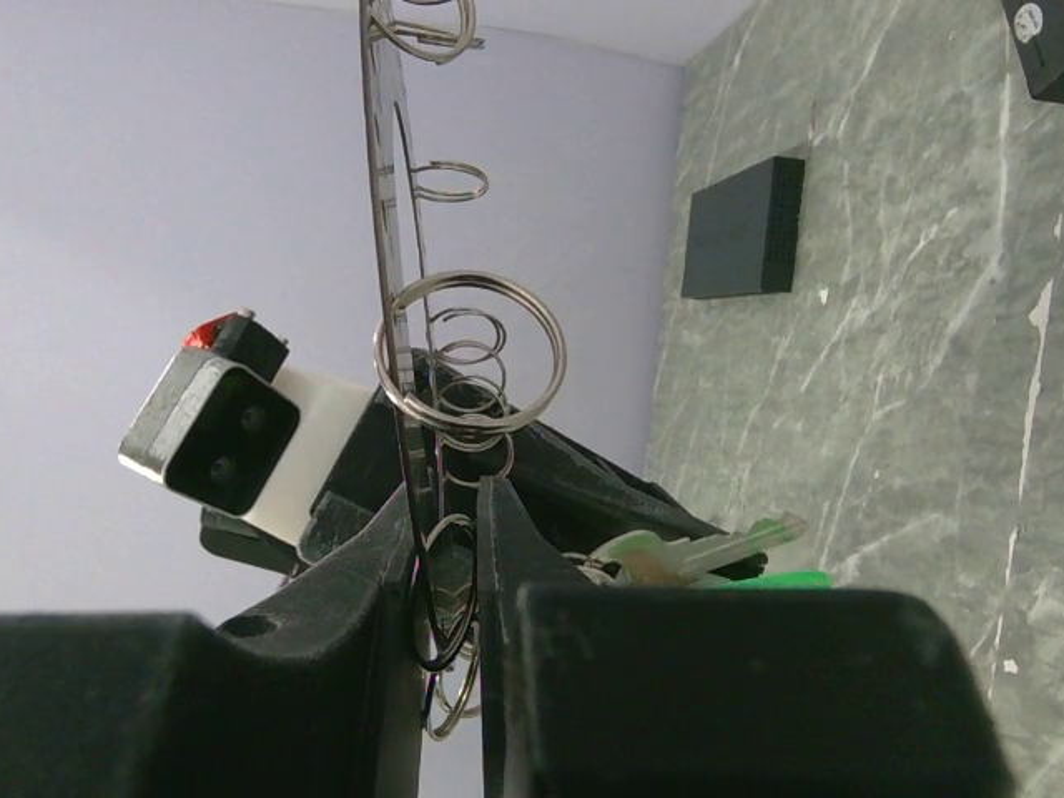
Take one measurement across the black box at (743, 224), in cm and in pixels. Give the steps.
True span ≈ 9.9 cm
Endpoints: (736, 294), (749, 169)
Span in pixels = √((749 − 736)² + (294 − 169)²) = 126 px
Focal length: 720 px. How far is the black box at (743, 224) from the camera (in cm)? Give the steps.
Distance from the camera = focal length × true span / span in pixels = 720 × 9.9 / 126 = 56.6 cm
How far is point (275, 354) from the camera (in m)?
0.23
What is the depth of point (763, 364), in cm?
57.9
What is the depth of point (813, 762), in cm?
2.9
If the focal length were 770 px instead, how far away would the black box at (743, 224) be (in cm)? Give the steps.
Distance from the camera = focal length × true span / span in pixels = 770 × 9.9 / 126 = 60.5 cm
